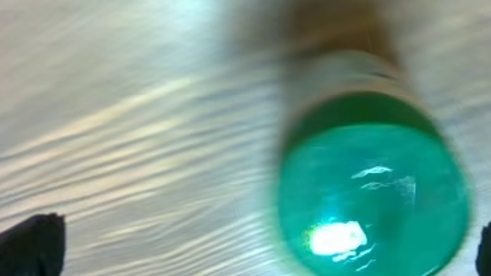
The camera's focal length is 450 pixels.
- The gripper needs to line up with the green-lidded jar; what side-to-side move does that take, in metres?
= right by 0.032
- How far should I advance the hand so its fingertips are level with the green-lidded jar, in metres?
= 0.039
